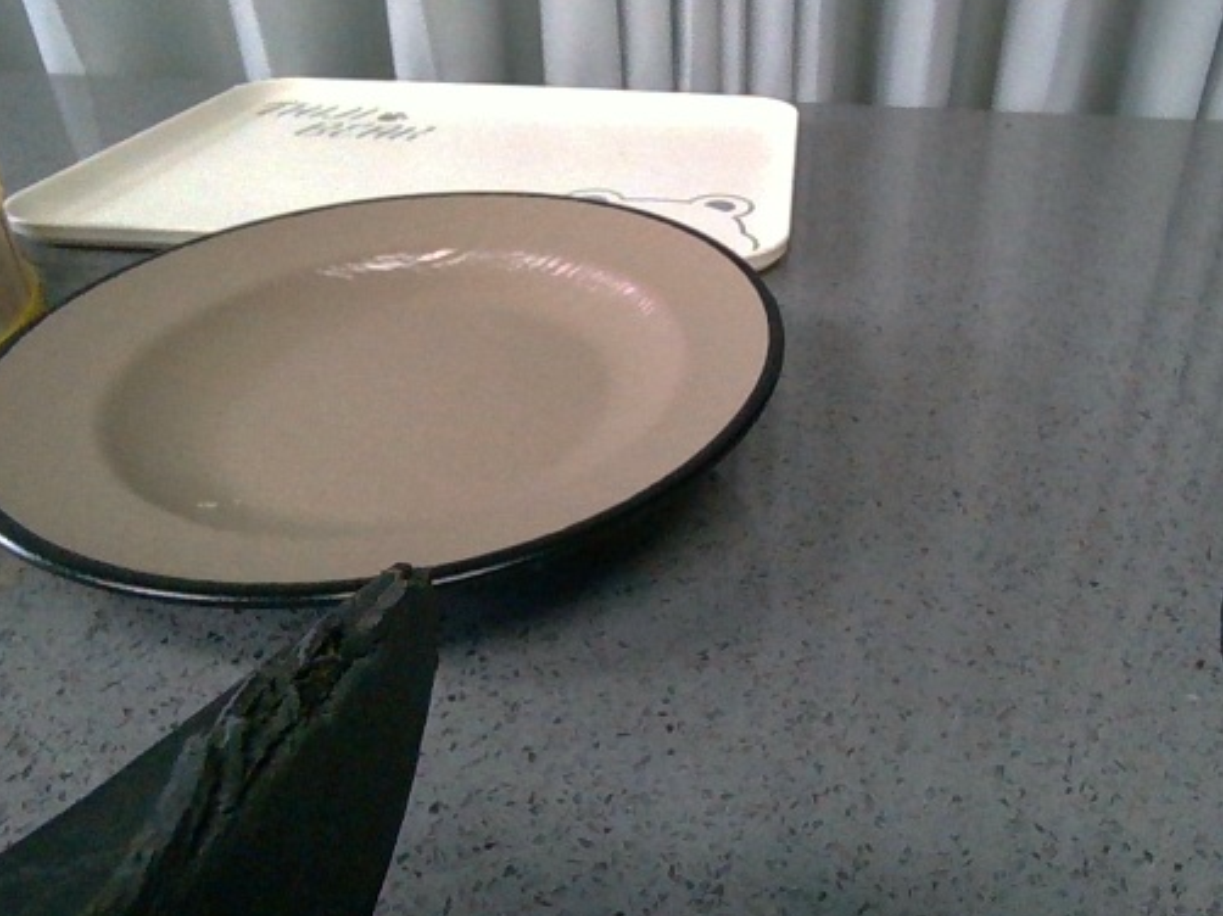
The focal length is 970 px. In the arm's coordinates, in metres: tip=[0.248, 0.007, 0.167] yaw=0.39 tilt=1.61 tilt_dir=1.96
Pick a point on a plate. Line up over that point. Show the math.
Plate: at (439, 383)
Spot straight below the gripper: below the image
Offset right in the image ≈ -0.106 m
Offset up in the image ≈ 0.203 m
Image right, in the arm's axes = (cos(yaw), sin(yaw)) = (cos(0.39), sin(0.39)) = (0.925, 0.380)
Image up, in the arm's axes = (-sin(yaw), cos(yaw)) = (-0.380, 0.925)
Move = offset right * image right + offset up * image up = -0.106 * (0.925, 0.380) + 0.203 * (-0.380, 0.925) = (-0.175, 0.147) m
New position = tip + move = (0.248, 0.007) + (-0.175, 0.147) = (0.073, 0.154) m
Length of the move = sqrt((-0.175)^2 + 0.147^2) = 0.229 m
Lined up to begin with (within 0.02 m)? 0.229 >= 0.02, so no
